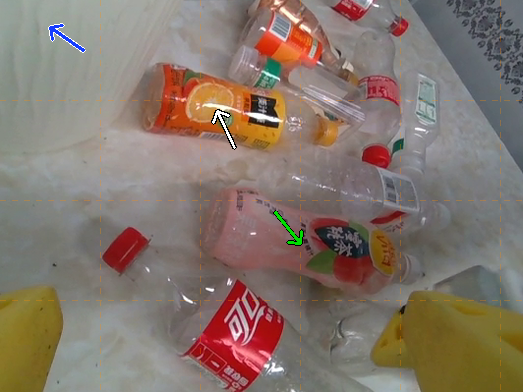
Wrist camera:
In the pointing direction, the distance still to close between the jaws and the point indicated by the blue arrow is 13.4 cm.
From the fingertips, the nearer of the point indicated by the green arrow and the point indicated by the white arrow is the point indicated by the green arrow.
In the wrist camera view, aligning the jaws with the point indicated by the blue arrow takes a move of 9.1 cm left and 5.1 cm up.
